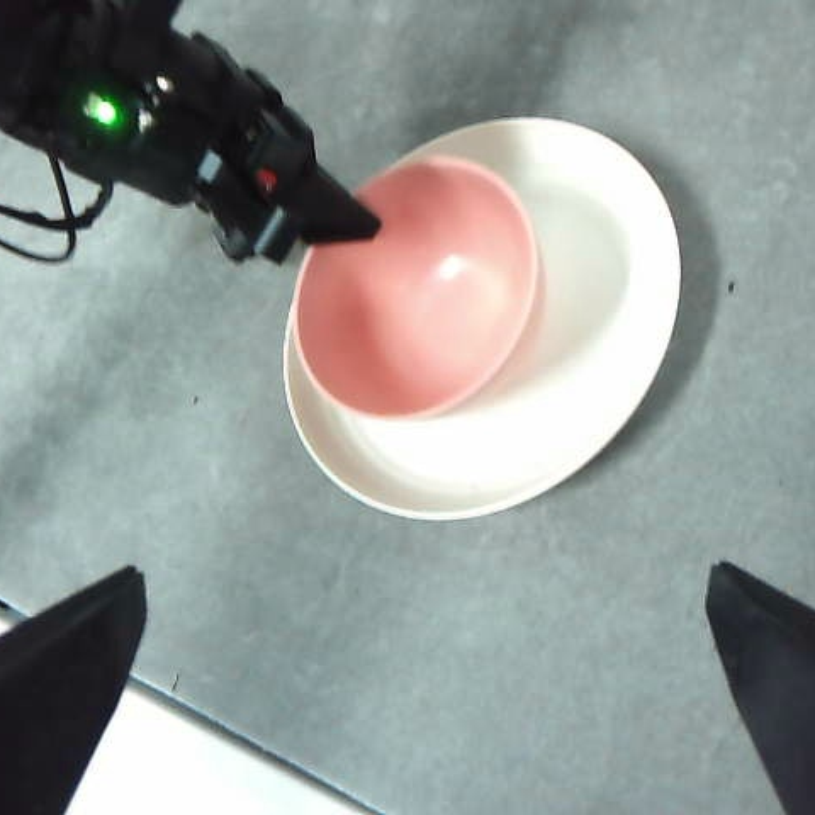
To line the gripper up with the plate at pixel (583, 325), it needs to move 7 cm to the right.
Straight-line range from the fingertips to the bowl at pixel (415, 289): 28 cm.
The plate lies ahead of the gripper tips, along the gripper axis, by 23 cm.
